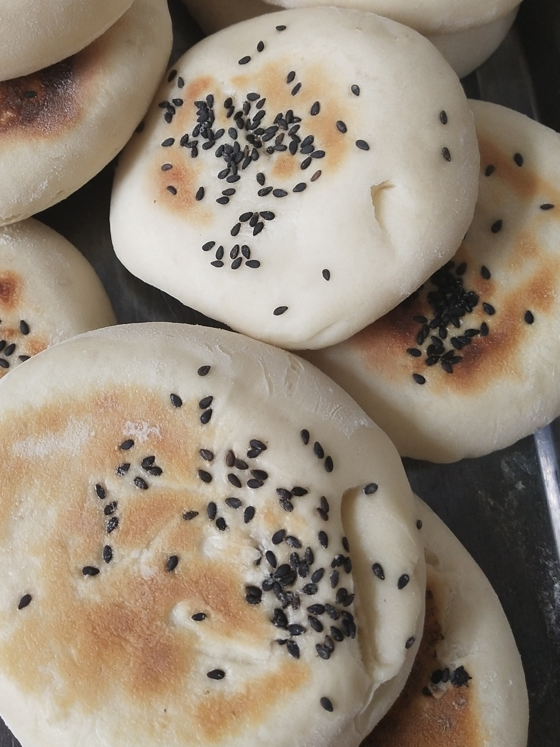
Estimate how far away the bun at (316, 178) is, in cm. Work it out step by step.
Edge pixels: (114, 178), (479, 178)
Actual span ≈ 8.9 cm
Span in the image = 479 - 114 = 365 px
Focal length ≈ 980 px
Depth = focal length · actual span / span in the image = 980 · 8.9 / 365 = 23.9 cm
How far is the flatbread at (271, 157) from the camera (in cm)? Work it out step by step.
Edge pixels: (114, 178), (478, 176)
Actual span ≈ 8.9 cm
Span in the image = √((478 - 114)² + (178 - 176)²) = 364 px
Depth = focal length · actual span / span in the image = 980 · 8.9 / 364 = 24.0 cm
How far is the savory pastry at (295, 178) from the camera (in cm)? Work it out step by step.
Edge pixels: (114, 178), (477, 178)
Actual span ≈ 8.9 cm
Span in the image = 477 - 114 = 363 px
Depth = focal length · actual span / span in the image = 980 · 8.9 / 363 = 24.0 cm
